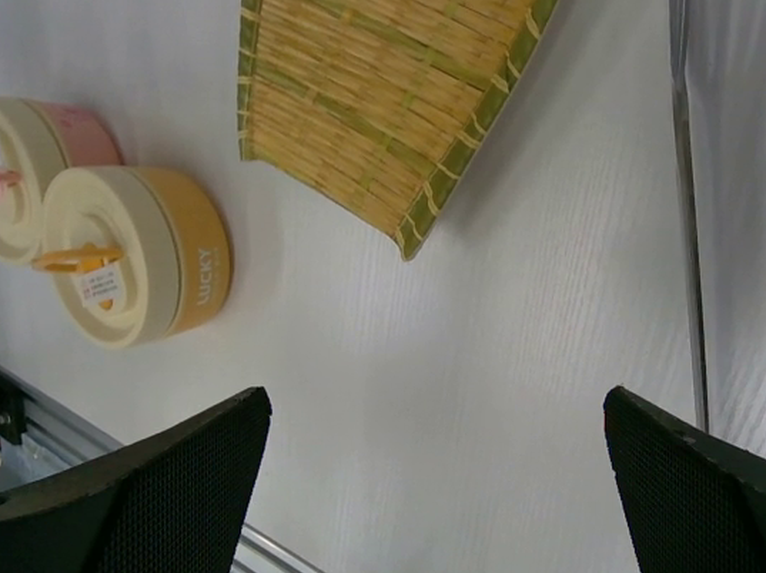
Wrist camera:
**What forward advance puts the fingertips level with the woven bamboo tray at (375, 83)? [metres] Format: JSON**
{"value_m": 0.187}

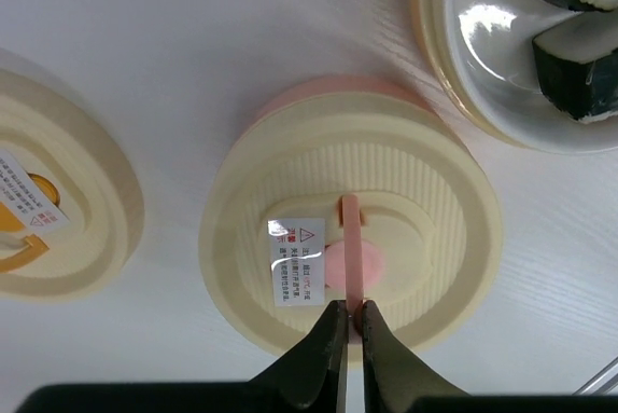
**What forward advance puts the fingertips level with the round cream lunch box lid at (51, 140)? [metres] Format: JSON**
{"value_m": 0.073}

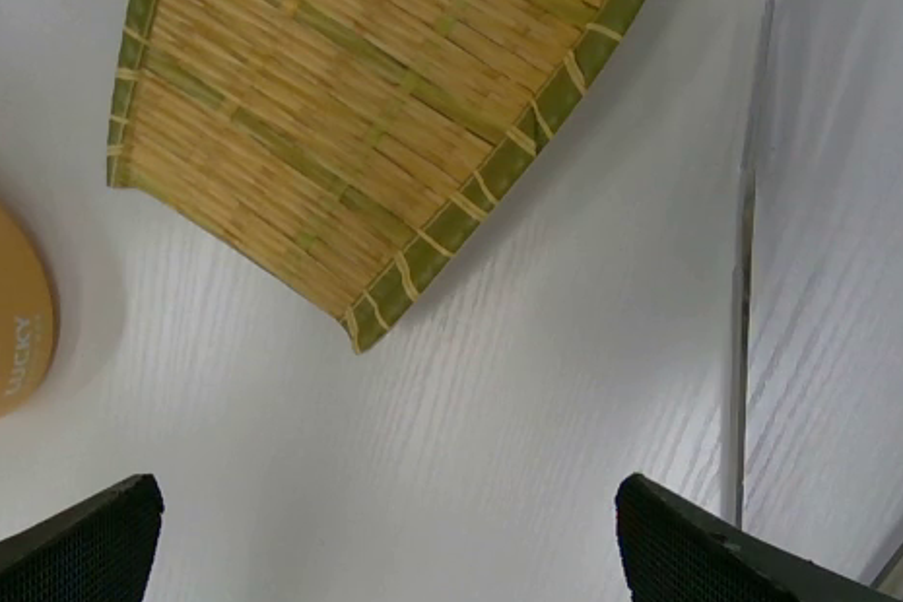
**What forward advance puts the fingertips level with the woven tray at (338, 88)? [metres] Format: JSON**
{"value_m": 0.176}

